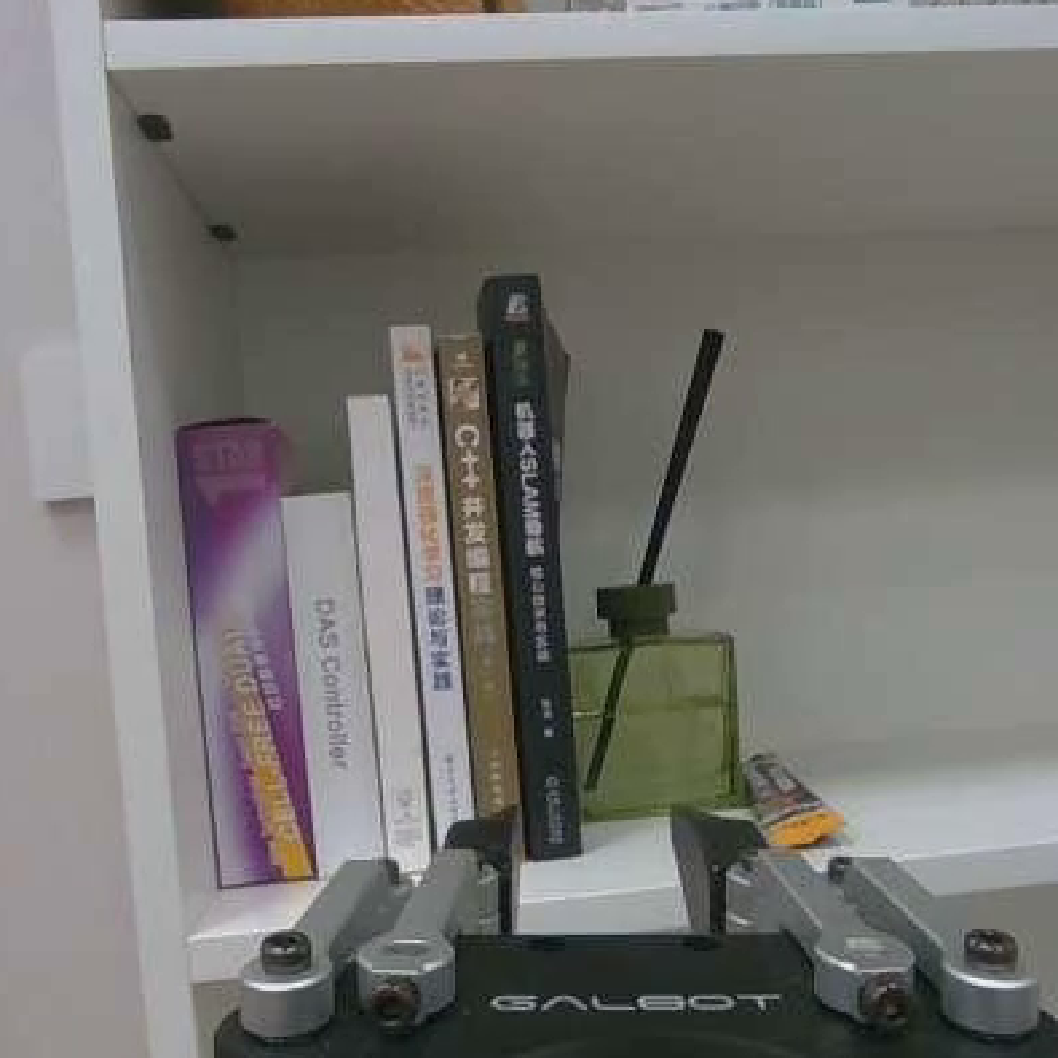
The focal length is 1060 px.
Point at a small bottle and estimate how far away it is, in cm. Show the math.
Location: (678, 719)
Opposite edges: (647, 588), (661, 812)
Size in the image = √((661 − 647)² + (812 − 588)²) = 224 px
Actual size ≈ 11.5 cm
Distance = focal length × actual size / size in the image = 1060 × 11.5 / 224 = 54.4 cm
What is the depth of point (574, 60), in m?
0.41
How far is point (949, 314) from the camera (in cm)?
67.5
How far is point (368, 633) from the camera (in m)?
0.46
